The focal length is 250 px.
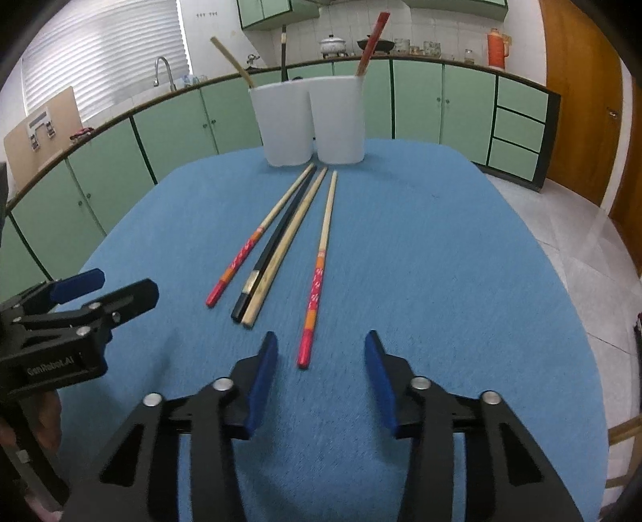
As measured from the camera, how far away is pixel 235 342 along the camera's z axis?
14.0cm

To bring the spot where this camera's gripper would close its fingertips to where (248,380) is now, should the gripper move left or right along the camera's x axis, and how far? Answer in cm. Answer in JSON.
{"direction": "left", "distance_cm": 2.8}

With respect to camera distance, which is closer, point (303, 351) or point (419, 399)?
point (419, 399)

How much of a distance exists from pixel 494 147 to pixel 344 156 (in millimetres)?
1611

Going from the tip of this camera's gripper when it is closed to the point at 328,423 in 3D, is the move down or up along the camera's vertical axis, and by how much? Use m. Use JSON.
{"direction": "down", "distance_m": 0.035}

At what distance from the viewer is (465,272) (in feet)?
0.515

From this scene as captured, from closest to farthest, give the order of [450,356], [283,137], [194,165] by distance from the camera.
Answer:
1. [450,356]
2. [283,137]
3. [194,165]

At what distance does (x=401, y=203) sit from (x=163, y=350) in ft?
0.781

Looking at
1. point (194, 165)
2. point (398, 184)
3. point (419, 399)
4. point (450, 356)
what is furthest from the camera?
point (194, 165)

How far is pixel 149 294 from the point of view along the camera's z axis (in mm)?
118

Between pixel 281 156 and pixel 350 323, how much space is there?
0.878ft

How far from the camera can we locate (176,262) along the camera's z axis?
204 millimetres

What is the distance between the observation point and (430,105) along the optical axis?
49.66 inches

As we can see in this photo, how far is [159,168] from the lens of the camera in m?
1.129

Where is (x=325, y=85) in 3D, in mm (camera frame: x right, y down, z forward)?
(5, -221, 228)

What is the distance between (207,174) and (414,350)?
0.400 m

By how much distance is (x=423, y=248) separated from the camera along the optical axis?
7.02 inches

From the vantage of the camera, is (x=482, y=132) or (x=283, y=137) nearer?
(x=283, y=137)

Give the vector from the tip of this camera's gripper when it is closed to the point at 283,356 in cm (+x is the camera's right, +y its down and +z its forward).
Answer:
(-2.2, 1.0, 0.2)

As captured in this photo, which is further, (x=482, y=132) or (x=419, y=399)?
(x=482, y=132)

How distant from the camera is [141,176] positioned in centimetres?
104.7

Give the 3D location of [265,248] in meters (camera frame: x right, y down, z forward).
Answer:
(-0.045, -0.020, 0.193)

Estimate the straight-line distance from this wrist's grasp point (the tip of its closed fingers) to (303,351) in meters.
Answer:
0.012

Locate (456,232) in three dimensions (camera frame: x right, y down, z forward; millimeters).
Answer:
(116, -35, 187)

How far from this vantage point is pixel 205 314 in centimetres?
15.7

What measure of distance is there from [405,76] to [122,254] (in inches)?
71.74

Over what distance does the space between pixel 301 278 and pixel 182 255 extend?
5.02 inches
